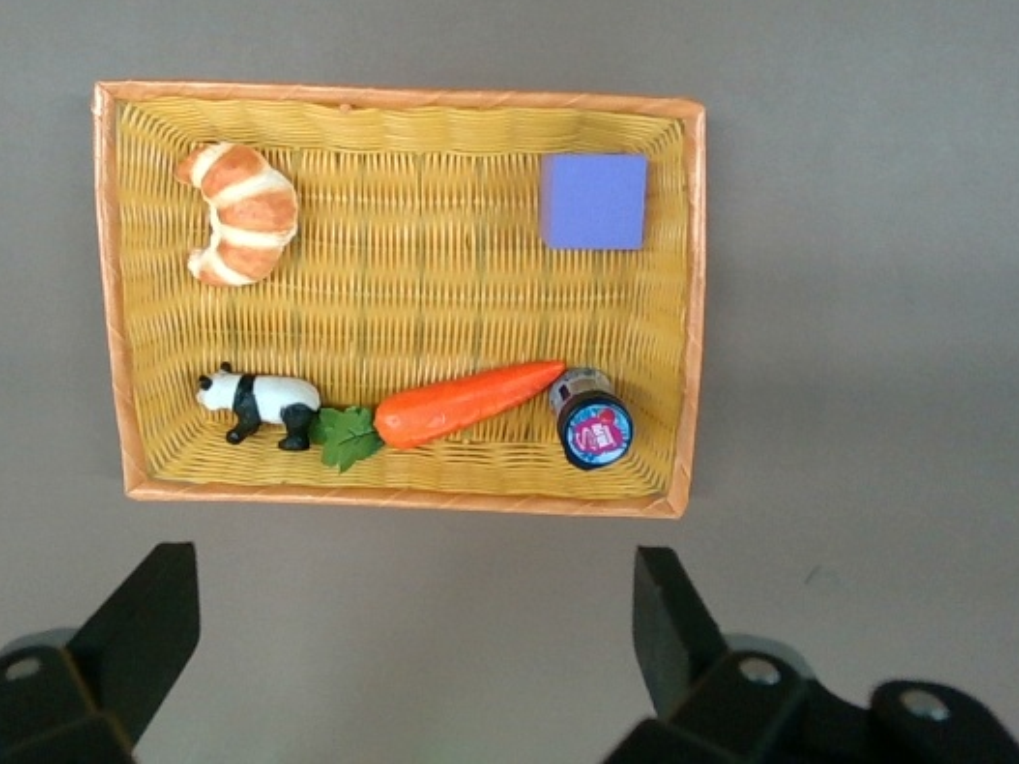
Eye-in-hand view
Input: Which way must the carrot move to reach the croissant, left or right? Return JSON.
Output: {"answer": "left"}
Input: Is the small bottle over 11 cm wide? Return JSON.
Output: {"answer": false}
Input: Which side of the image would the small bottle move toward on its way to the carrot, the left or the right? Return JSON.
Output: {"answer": "left"}
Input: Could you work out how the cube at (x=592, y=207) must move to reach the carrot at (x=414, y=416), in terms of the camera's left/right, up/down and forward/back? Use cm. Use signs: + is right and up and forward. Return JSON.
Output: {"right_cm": -11.8, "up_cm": -14.2, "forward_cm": 5.4}
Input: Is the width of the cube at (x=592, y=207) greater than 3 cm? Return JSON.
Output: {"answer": true}
